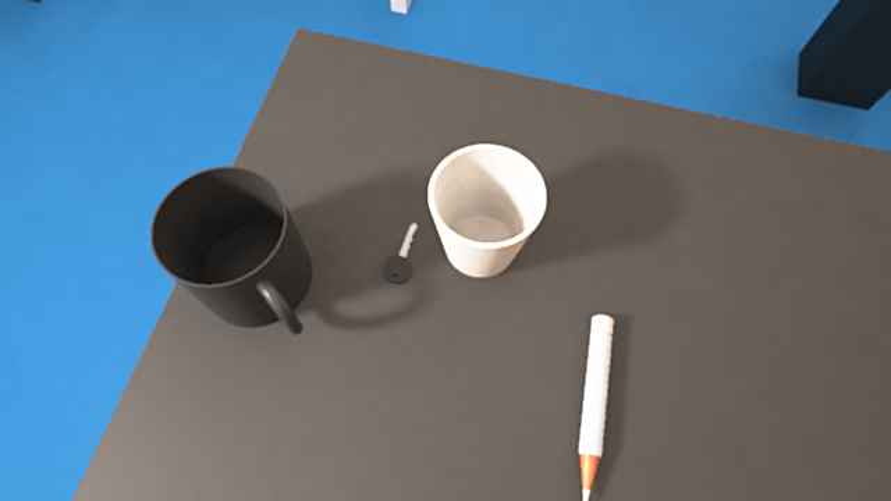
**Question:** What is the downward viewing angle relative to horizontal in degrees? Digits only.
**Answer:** 66

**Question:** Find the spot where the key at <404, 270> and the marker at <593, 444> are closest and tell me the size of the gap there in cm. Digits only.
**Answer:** 15.2

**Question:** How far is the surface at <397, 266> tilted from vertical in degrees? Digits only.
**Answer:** 90

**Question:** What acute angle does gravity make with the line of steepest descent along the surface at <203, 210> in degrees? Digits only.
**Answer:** 0

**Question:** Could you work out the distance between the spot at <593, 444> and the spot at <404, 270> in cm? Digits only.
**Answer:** 20.0

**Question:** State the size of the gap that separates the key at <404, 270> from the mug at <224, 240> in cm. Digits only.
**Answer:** 5.9

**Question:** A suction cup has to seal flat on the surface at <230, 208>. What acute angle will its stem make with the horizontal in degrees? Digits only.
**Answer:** 1

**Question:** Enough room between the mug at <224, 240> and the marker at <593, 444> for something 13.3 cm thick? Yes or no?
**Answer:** yes

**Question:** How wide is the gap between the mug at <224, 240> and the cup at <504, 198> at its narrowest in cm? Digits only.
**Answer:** 10.0

